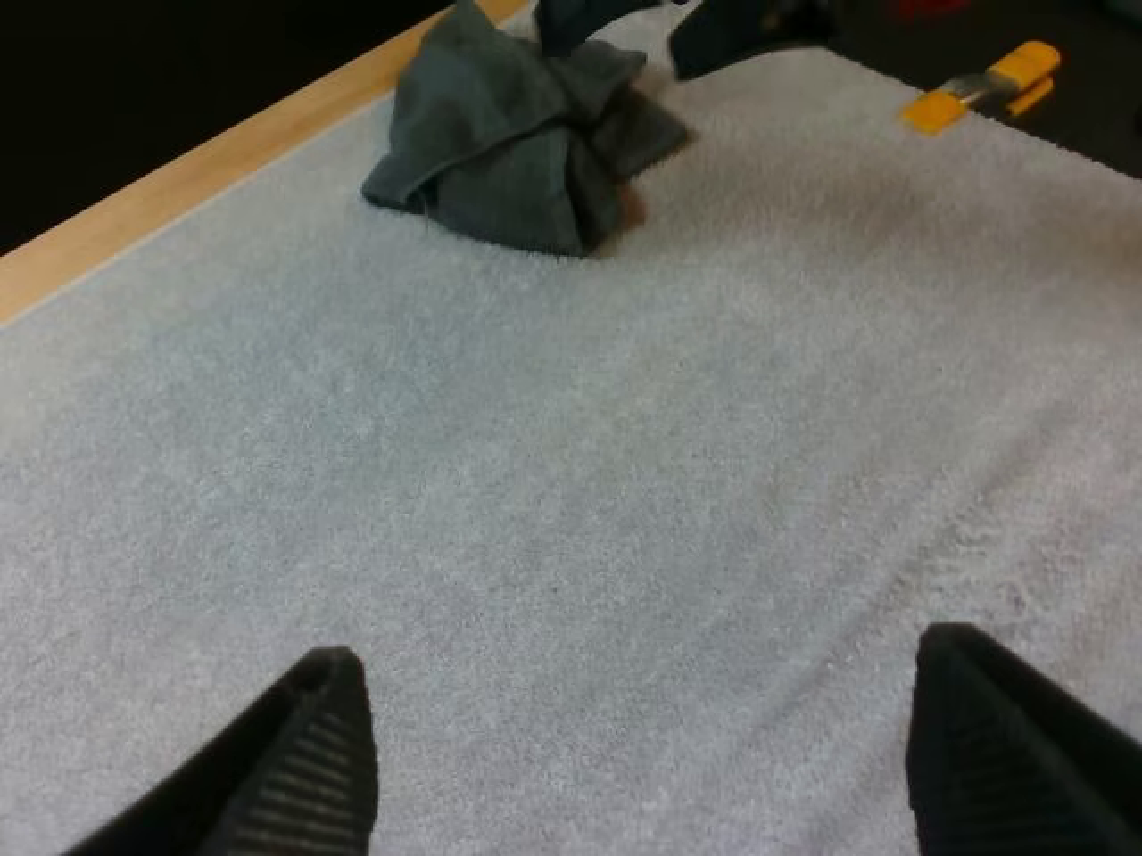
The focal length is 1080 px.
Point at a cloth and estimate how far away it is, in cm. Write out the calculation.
Location: (513, 143)
Edges: (397, 91), (637, 171)
Size in pixels = √((637 - 397)² + (171 - 91)²) = 253 px
Real size ≈ 15.9 cm
Depth = focal length · real size / size in pixels = 1080 · 15.9 / 253 = 67.9 cm
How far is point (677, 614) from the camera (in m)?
0.45
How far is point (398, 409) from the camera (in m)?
0.52
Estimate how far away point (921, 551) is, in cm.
46.6
